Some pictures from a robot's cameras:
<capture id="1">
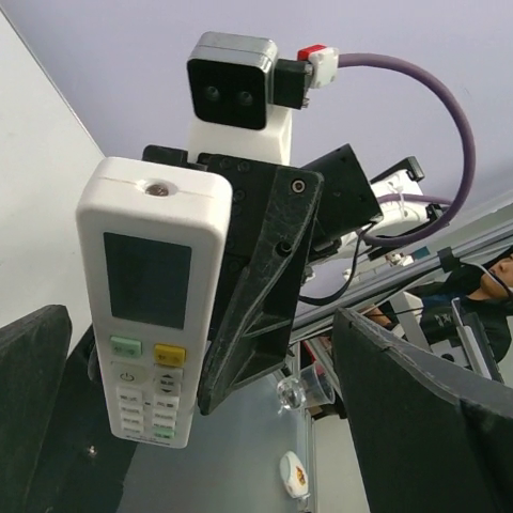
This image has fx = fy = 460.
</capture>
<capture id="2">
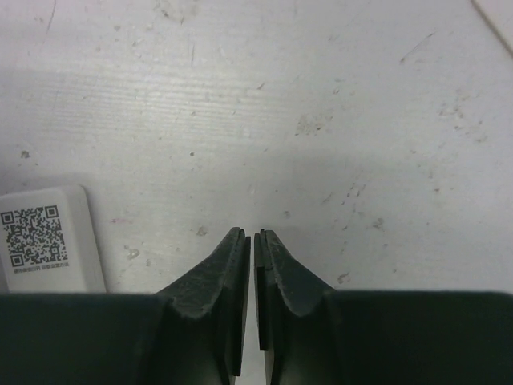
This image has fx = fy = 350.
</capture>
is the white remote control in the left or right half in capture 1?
Left

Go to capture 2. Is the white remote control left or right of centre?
Left

